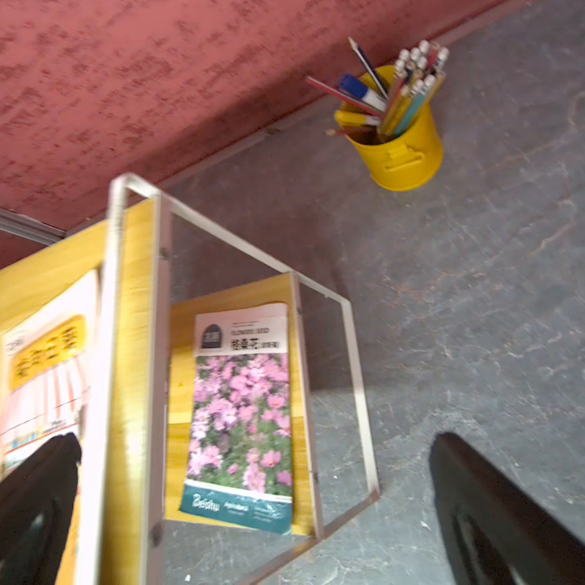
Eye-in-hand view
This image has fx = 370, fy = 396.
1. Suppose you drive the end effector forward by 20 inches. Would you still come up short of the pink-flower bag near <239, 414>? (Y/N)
N.
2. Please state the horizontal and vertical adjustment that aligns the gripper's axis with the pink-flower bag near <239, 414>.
0.4 inches to the left and 7.5 inches down.
